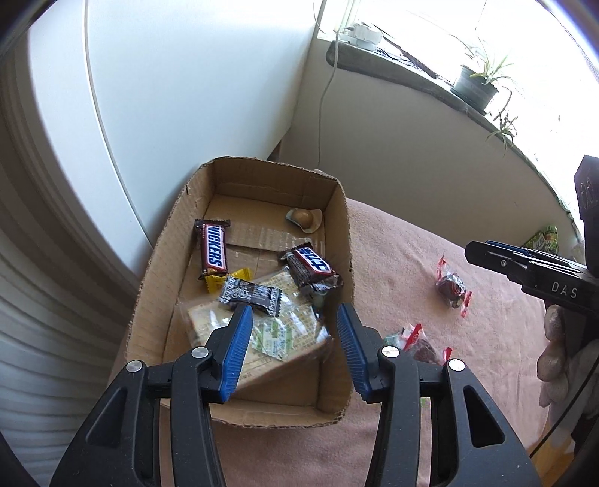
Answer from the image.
**Tell me whether the spot at pixel 361,96 is closer to the camera than the spot at pixel 214,123. Reply YES or NO.**
NO

**Work out how far the black-wrapped snack at 251,294 is from the camera's viewpoint. I need it in centimetres. Don't guess: give absent if it isn't shown.**
18.7 centimetres

**Point to a white cabinet wall, then give the depth in centimetres. Don't guess: give absent if it isn't shown.**
187,93, 16.5 centimetres

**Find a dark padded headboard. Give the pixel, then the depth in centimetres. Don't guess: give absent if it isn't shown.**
absent

**Calculate the distance from the spot at pixel 247,287 to the spot at pixel 158,115. I need it in centimetres.**
16.9 centimetres

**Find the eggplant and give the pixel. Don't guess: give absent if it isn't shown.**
absent

**Give the depth of the cardboard box at 157,284 relative to the camera. I need it in centimetres. Don't guess: give absent if it isn't shown.**
17.5 centimetres

